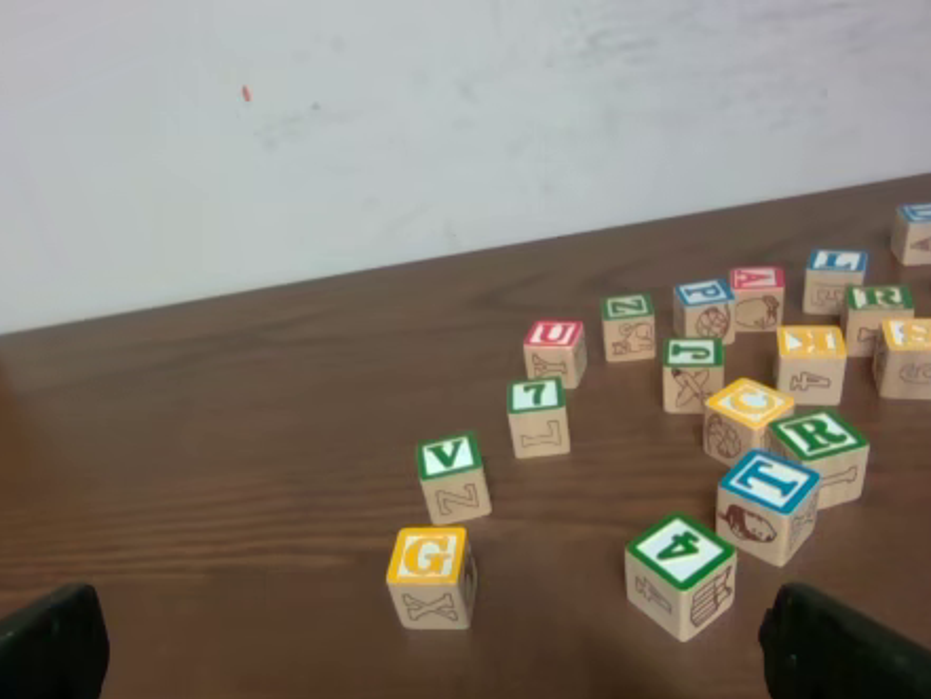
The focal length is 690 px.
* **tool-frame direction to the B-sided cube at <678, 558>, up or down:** Down.
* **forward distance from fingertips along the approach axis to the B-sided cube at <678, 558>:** 13.0 cm.
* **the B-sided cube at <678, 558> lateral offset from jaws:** Right by 9.5 cm.
